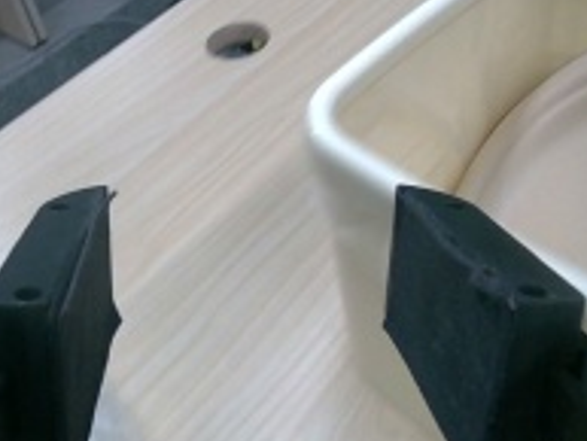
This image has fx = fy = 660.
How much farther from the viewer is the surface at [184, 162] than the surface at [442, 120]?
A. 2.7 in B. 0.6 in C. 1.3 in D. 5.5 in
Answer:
D. 5.5 in
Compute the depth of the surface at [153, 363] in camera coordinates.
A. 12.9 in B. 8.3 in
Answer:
A. 12.9 in
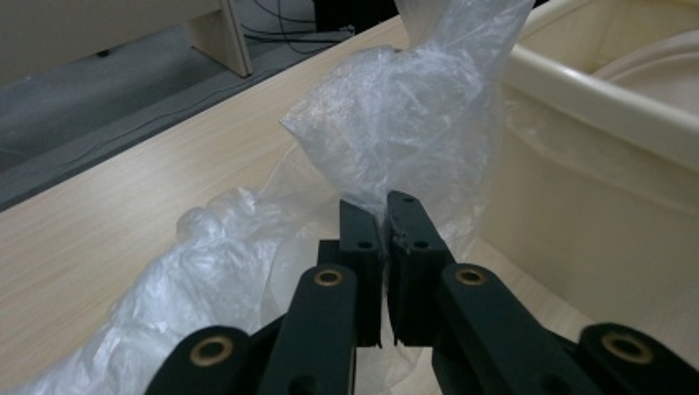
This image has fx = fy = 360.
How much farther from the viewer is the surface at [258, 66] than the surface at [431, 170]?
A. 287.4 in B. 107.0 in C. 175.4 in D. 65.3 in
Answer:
D. 65.3 in
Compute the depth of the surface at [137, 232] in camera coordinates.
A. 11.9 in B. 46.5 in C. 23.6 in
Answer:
A. 11.9 in
